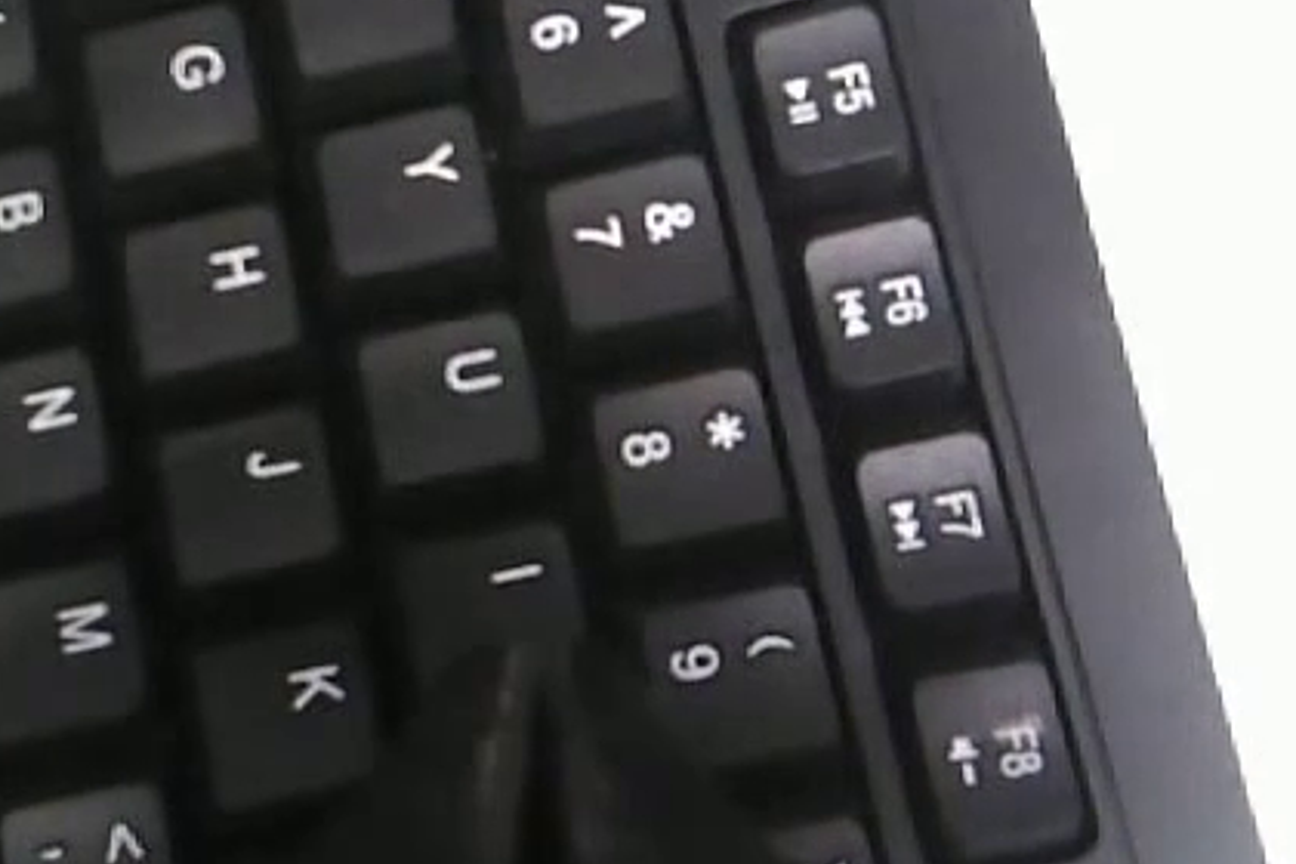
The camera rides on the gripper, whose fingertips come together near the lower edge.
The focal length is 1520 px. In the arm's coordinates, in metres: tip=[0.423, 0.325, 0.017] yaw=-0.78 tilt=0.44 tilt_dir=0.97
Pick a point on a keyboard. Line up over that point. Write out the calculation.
Keyboard: pixel (236, 223)
Where the gripper would land: (544, 811)
Error right in the picture ≈ -0.029 m
Error up in the picture ≈ 0.052 m
Picture right, in the arm's axes = (cos(yaw), sin(yaw)) = (cos(-0.78), sin(-0.78)) = (0.711, -0.703)
Picture up, in the arm's axes = (-sin(yaw), cos(yaw)) = (0.703, 0.711)
Move = error right × picture right + error up × picture up = -0.029 × (0.711, -0.703) + 0.052 × (0.703, 0.711) = (0.016, 0.057) m
Goal = tip + move = (0.423, 0.325) + (0.016, 0.057) = (0.439, 0.382) m
Distance to move = √(0.016² + 0.057²) = 0.059 m
Already lined up (within 0.02 m)? 0.059 ≥ 0.02, so no
